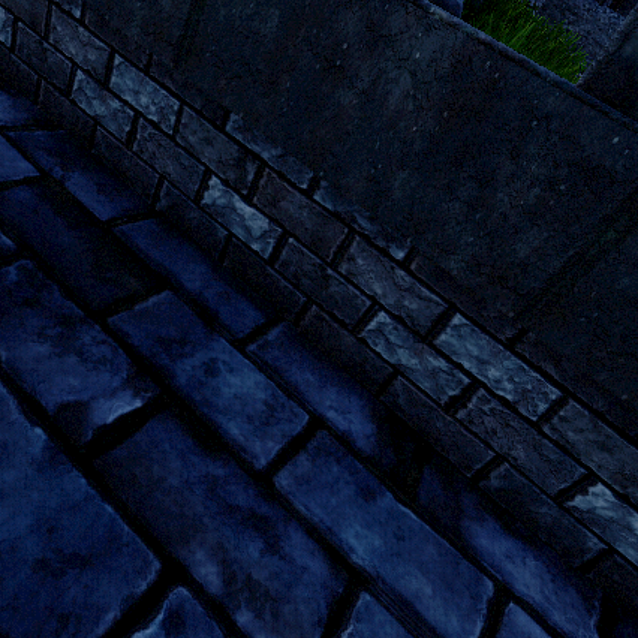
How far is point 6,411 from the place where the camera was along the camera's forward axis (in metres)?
1.05

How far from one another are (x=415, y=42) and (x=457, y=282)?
64cm

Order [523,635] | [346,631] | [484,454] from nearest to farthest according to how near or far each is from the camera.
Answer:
[346,631] → [523,635] → [484,454]

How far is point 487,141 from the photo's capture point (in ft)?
3.84

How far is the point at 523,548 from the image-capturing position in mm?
1496

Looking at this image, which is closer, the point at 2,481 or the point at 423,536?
the point at 2,481

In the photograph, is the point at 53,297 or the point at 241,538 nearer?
the point at 241,538

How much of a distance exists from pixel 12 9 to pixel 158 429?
73.5 inches

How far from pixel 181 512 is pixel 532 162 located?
1.15 m

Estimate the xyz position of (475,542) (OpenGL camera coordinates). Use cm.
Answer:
(44, -62, -143)

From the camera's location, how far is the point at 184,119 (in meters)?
1.60

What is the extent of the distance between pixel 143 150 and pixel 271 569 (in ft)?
4.81

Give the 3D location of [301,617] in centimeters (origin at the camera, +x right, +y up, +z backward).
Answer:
(-4, -62, -108)

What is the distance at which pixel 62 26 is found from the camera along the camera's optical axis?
1.72 metres

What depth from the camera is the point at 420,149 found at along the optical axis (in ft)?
4.11

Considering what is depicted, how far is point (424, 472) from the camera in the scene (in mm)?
1538

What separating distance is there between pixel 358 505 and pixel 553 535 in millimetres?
647

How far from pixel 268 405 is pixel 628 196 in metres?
1.04

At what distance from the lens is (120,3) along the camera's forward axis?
5.04 feet

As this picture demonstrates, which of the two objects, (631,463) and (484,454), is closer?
(631,463)

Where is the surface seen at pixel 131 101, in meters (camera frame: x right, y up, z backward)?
(-0.70, 0.82, -1.69)

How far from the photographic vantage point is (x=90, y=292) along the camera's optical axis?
1.41m

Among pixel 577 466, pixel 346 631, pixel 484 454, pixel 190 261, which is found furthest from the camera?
pixel 190 261
